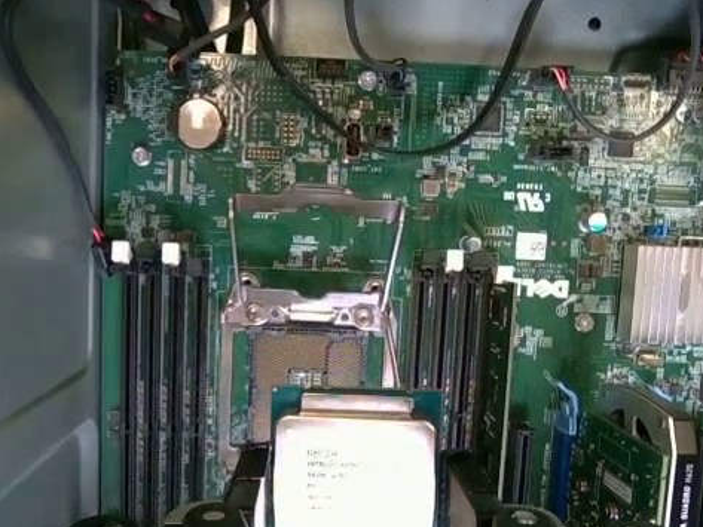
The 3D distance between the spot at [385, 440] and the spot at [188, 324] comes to 14 cm.
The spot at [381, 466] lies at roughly 13 cm from the camera.
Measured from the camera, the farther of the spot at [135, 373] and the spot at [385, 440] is the spot at [135, 373].
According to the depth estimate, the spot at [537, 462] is 27 cm from the camera.
